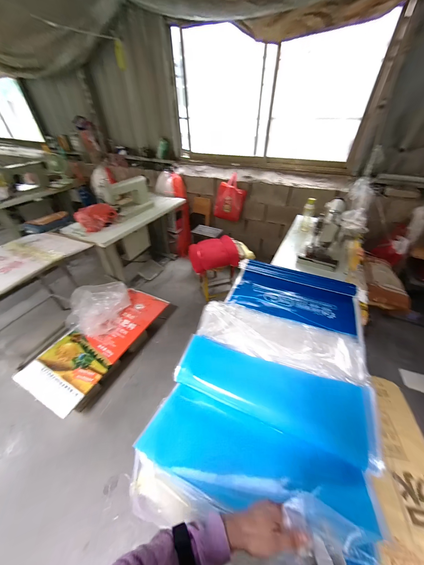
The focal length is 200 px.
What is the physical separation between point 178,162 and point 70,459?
2.867 metres

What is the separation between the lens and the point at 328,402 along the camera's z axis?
1.996 ft

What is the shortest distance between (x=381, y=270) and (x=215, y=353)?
153.1cm

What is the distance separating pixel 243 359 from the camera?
2.406ft

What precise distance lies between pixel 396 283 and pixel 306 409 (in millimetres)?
1422

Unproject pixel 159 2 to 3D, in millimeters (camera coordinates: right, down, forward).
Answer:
(-439, -2371, 1697)

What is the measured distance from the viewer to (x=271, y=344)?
77.4 cm

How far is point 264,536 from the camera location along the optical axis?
33.0cm

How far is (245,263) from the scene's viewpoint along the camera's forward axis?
3.973 feet

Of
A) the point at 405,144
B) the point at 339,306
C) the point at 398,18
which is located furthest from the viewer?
the point at 405,144

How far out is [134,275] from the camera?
7.491 ft

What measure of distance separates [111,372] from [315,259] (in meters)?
1.679

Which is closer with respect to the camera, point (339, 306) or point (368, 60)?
point (339, 306)

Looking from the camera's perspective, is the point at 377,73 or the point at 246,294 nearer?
the point at 246,294

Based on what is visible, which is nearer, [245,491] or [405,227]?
[245,491]

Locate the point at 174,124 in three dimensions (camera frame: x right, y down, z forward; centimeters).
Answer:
(-42.0, -178.7, 226.4)

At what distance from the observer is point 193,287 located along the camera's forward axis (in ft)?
7.717

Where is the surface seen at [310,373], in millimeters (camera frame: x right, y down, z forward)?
(334, 309, 673)

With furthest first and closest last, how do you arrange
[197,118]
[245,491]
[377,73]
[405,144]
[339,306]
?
[197,118] → [405,144] → [377,73] → [339,306] → [245,491]

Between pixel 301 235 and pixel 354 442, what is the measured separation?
4.641 feet

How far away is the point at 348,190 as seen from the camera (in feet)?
6.257

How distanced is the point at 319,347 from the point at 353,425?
278mm

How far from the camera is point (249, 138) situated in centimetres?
208.4
